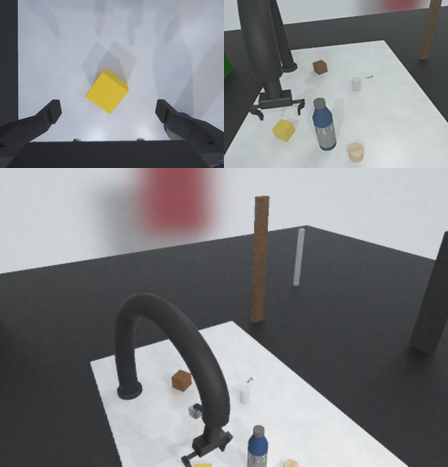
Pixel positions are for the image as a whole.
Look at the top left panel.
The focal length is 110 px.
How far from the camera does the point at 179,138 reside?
0.510 feet

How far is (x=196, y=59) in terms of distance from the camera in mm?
180

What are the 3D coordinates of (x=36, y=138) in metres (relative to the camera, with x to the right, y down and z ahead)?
(-0.167, 0.120, 0.241)

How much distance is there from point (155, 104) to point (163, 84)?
0.127 ft

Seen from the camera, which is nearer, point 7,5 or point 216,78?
point 216,78

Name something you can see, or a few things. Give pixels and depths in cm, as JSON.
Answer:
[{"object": "cube", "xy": [107, 91], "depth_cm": 15.6}]

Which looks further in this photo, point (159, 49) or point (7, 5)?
point (7, 5)

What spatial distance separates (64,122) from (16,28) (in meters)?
1.148

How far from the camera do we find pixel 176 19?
6.70 inches

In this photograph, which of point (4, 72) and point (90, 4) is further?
point (4, 72)

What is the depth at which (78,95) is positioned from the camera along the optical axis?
21.1 centimetres

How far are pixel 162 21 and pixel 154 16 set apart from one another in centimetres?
1.5

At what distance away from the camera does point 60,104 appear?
21.9 centimetres

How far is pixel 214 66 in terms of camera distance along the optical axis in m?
0.179

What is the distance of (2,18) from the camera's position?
93.0cm

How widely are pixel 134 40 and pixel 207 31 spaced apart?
11.2 cm

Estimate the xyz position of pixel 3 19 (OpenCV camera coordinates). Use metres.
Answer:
(-0.918, -0.544, 0.931)

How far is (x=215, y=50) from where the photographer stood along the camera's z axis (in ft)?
0.572
